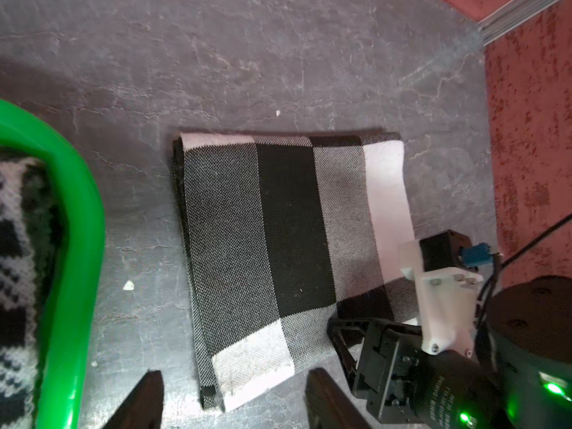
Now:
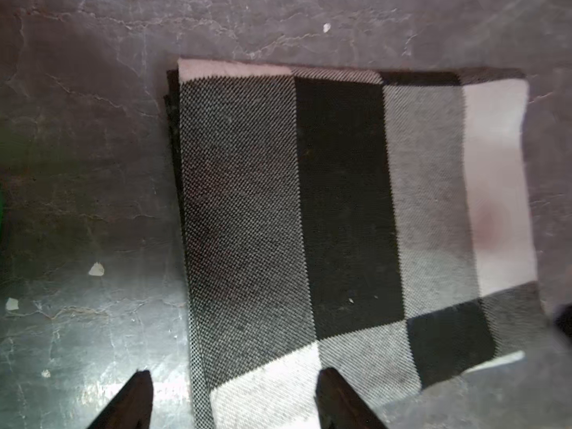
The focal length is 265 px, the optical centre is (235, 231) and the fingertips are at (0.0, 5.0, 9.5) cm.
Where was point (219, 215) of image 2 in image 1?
[211, 236]
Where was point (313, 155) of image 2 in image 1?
[270, 194]
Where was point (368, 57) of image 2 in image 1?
[305, 130]
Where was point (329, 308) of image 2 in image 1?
[287, 296]
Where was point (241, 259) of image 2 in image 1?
[227, 265]
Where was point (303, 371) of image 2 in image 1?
[272, 339]
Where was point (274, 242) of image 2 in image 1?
[248, 253]
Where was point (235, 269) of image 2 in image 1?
[224, 272]
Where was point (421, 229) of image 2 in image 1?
[343, 240]
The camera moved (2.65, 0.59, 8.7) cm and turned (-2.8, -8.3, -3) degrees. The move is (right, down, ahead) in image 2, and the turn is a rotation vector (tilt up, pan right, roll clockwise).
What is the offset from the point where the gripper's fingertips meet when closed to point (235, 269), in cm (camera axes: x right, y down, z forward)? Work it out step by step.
Match in image 1: (224, 272)
Lens distortion: small
Without the rotation = (224, 272) rotated by (2.8, 8.3, 3) degrees = (261, 259)
Shift in x = 261 - 235 = 26 px
Pixels from centre = 261 - 235 = 26 px
Depth = (focal length * move right - pixels from centre * move ahead) / shift = (265 * 2.65 - 26 * 8.7) / 26 = (702.25 - 226.2) / 26 = 476.05 / 26 = 18.3 cm
Right of the camera ≈ 0.0 cm
Down from the camera ≈ 2.4 cm
From the fingertips = (right, down, depth) - fingertips = (0.0, 2.4, 18.3) - (0.0, 5.0, 9.5) = (0.0, -2.6, 8.8) cm
Between the fingers? no
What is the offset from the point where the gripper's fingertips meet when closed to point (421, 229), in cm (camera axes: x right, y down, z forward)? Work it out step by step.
Match in image 1: (343, 240)
Lens distortion: small
Without the rotation = (343, 240) rotated by (2.8, 8.3, 3) degrees = (390, 234)
Shift in x = 390 - 421 = -31 px
Pixels from centre = 390 - 235 = 155 px
Depth = (focal length * move right - pixels from centre * move ahead) / shift = (265 * 2.65 - 155 * 8.7) / (-31) = (702.25 - 1348.5) / (-31) = -646.25 / (-31) = 20.8 cm
Right of the camera = (x - centre x) * depth / focal length = (421 - 235) * 20.8 / 265 = 14.6 cm
Down from the camera = (y - centre y) * depth / focal length = (229 - 231) * 20.8 / 265 = -0.2 cm
From the fingertips = (right, down, depth) - fingertips = (14.6, -0.2, 20.8) - (0.0, 5.0, 9.5) = (14.6, -5.2, 11.3) cm
Between the fingers? no
